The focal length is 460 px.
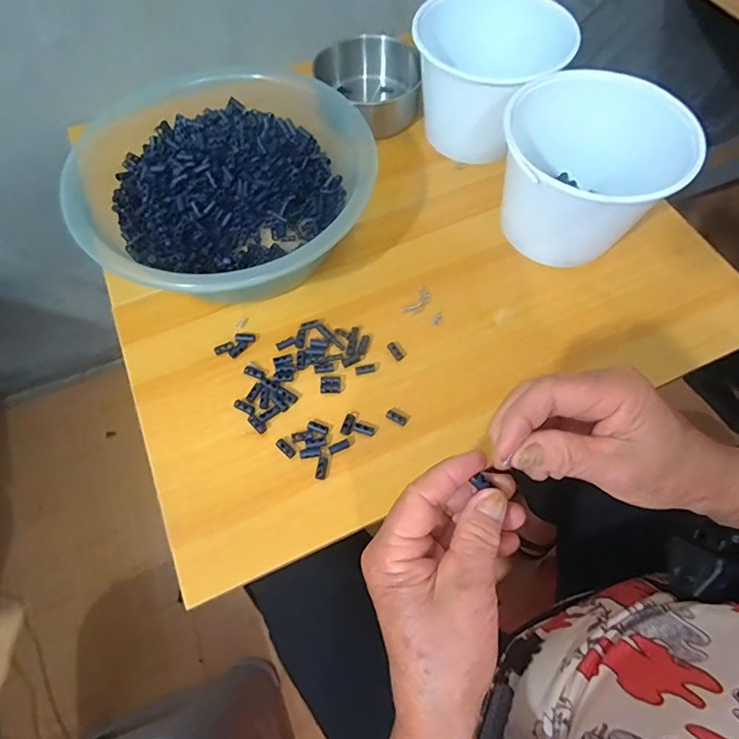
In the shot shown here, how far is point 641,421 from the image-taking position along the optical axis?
0.226m

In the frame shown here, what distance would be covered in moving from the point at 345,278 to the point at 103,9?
39.2 centimetres

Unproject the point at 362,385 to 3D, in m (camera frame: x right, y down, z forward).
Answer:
(-0.006, 0.014, 0.416)

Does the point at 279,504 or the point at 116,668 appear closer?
the point at 279,504

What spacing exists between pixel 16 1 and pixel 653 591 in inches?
30.03

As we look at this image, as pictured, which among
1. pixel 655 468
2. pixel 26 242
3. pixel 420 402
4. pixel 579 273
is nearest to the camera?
pixel 655 468

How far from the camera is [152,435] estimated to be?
39.3 cm

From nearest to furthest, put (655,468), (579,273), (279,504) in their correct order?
(655,468) → (279,504) → (579,273)

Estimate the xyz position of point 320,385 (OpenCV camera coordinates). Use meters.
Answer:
(-0.044, 0.015, 0.412)

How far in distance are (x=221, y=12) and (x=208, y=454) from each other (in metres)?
0.498

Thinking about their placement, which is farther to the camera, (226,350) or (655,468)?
(226,350)

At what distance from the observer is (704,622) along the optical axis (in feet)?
0.833

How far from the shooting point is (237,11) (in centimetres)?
52.6

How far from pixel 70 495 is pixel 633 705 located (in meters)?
0.911

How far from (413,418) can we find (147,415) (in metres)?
0.231

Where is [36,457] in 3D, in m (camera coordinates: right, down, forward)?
(-0.612, 0.162, 0.846)

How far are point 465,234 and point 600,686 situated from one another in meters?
0.400

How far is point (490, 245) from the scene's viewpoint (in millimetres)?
486

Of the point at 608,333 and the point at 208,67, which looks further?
the point at 208,67

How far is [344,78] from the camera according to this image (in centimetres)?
55.3

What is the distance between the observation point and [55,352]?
0.880 meters

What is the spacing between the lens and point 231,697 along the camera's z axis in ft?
1.890

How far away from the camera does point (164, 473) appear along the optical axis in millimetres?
379
